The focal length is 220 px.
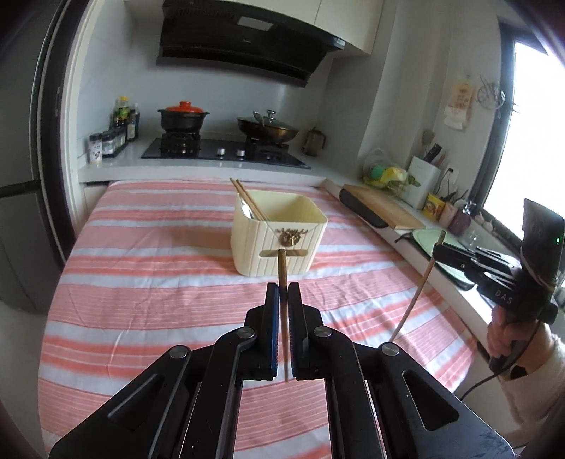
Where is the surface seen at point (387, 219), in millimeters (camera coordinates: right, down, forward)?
(345, -45, 646)

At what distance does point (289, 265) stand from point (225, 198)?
343mm

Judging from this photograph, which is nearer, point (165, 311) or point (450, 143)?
point (165, 311)

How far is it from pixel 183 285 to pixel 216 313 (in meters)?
0.078

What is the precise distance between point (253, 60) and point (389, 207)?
3.268 ft

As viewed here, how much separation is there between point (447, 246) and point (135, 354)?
400mm

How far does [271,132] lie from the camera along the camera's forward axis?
0.899 meters

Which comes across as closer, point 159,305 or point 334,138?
point 159,305

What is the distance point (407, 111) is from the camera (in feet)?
2.848

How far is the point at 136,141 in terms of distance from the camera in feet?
2.776

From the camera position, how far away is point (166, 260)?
37.2cm

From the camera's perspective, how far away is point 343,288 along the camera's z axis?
431 millimetres

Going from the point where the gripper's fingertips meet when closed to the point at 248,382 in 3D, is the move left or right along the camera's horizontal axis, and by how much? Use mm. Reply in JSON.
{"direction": "left", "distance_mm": 41}

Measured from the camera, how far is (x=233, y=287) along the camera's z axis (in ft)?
1.208

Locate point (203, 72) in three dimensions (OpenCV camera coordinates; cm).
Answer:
(-42.7, -88.6, 90.2)

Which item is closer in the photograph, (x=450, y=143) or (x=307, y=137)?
(x=450, y=143)

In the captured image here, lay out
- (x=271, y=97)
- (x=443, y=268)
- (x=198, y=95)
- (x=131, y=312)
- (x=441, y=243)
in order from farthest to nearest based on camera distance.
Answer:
(x=271, y=97), (x=198, y=95), (x=443, y=268), (x=131, y=312), (x=441, y=243)

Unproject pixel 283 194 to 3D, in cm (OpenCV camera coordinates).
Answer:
(0.5, -8.4, 46.5)

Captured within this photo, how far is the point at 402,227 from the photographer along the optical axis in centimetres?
61.9

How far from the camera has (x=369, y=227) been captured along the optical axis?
71.9 centimetres

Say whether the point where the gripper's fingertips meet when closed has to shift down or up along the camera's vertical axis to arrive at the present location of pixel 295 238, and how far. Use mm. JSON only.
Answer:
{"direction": "up", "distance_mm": 27}

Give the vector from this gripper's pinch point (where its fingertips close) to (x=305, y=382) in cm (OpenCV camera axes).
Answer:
(3.4, 16.9, 11.7)

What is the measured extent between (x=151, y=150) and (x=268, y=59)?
75.8 centimetres

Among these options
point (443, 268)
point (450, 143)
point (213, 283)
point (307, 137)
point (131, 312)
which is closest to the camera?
point (131, 312)

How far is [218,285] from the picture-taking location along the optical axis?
36.3cm

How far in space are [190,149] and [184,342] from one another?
0.817 meters

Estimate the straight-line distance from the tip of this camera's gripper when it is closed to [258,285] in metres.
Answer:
0.264
